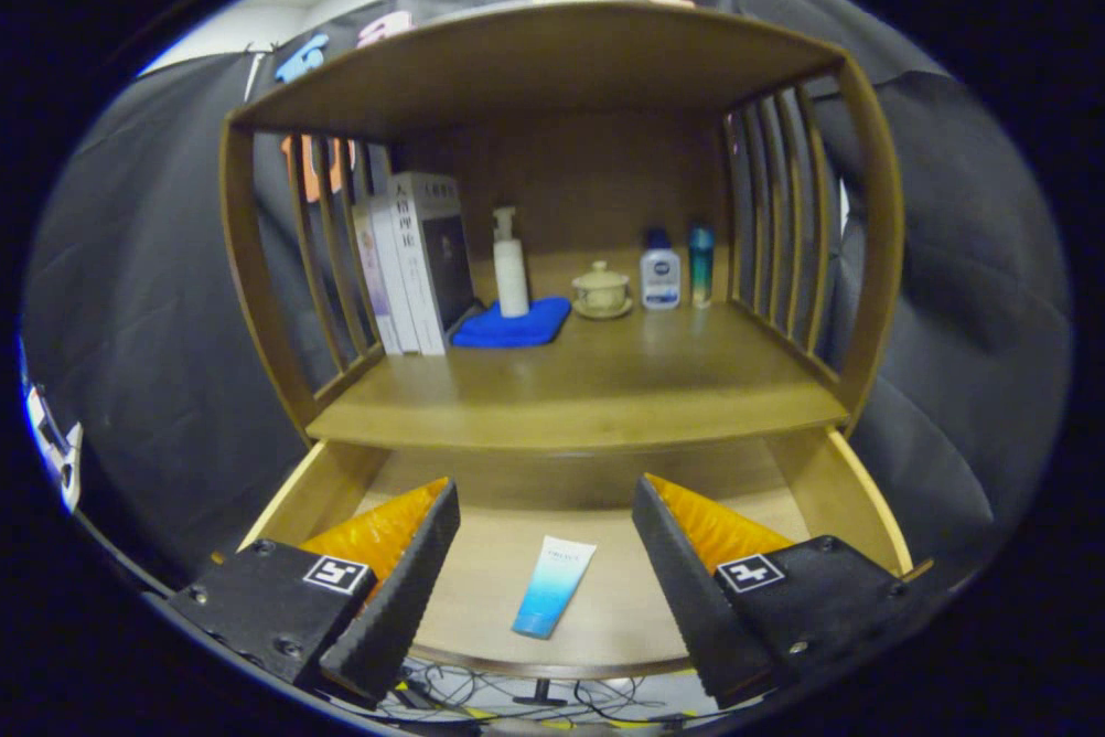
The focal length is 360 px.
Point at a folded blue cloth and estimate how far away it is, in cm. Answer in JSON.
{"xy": [511, 323], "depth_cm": 47.2}
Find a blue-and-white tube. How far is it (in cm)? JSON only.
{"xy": [554, 586], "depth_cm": 23.5}
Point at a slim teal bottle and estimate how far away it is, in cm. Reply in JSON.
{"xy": [701, 263], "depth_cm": 48.7}
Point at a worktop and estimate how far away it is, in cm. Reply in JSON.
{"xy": [597, 390], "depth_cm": 33.3}
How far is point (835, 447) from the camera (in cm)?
21.9
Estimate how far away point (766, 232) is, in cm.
36.5
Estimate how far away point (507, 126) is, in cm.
43.5
